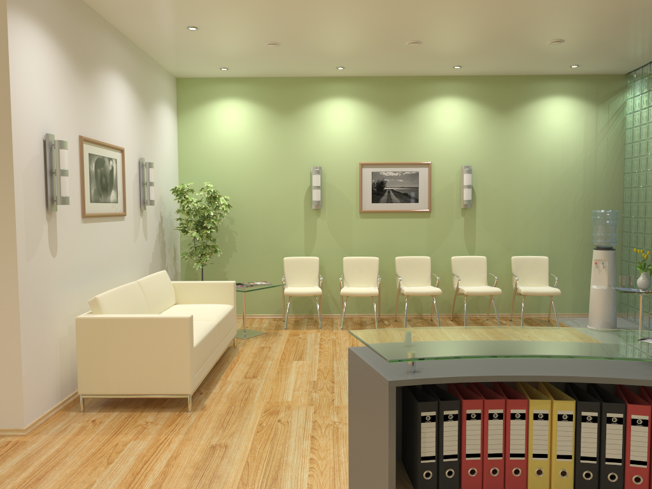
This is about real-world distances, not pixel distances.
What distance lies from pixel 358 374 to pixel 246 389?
3217mm

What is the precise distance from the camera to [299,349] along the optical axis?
6227mm

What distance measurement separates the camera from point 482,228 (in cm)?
787

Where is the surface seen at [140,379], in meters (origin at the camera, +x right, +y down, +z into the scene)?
(-1.42, 1.03, 4.31)

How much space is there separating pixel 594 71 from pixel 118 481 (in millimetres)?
7406

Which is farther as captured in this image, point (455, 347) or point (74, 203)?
point (74, 203)

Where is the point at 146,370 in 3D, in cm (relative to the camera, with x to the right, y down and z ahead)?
(-137, 96, 430)

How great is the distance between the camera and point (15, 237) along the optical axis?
12.5ft

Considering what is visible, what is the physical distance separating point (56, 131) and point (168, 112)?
3.12 meters

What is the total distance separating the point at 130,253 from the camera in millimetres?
5988

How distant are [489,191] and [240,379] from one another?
14.8ft

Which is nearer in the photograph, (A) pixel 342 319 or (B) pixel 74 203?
(B) pixel 74 203

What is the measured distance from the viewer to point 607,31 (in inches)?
229

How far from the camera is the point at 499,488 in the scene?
5.54ft

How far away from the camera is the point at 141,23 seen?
5.49 m

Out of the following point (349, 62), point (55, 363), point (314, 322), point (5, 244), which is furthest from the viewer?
point (314, 322)

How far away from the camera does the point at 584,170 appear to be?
7803 mm

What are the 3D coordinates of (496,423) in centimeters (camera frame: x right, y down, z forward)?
(51, 53, 168)

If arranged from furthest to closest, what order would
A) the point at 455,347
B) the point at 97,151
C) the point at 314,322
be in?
the point at 314,322, the point at 97,151, the point at 455,347

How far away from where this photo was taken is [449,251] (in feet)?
25.9

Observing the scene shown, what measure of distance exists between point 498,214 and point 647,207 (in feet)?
5.99

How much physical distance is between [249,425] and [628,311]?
5931mm
